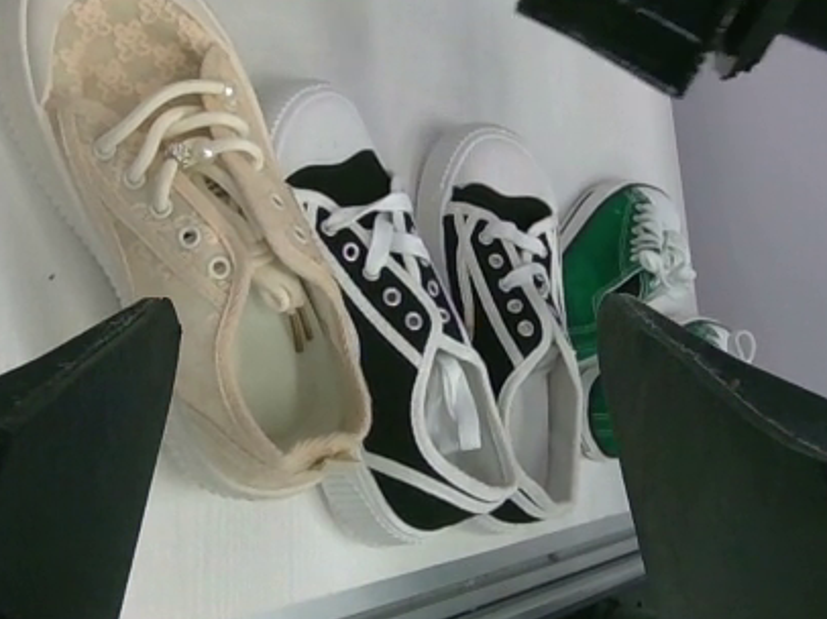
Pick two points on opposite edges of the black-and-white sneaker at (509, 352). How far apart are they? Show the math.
Actual size ≈ 23.1 cm
Edges: (472, 126), (538, 520)
Size in the image = √((538 − 472)² + (520 − 126)²) = 399 px
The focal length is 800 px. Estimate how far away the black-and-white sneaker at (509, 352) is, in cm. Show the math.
Distance = focal length × actual size ÷ size in the image = 800 × 23.1 ÷ 399 = 46.3 cm
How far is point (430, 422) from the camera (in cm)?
38.1
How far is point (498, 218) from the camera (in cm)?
46.9
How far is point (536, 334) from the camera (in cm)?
42.8
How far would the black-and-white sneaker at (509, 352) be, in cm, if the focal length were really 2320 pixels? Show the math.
Distance = focal length × actual size ÷ size in the image = 2320 × 23.1 ÷ 399 = 134.3 cm
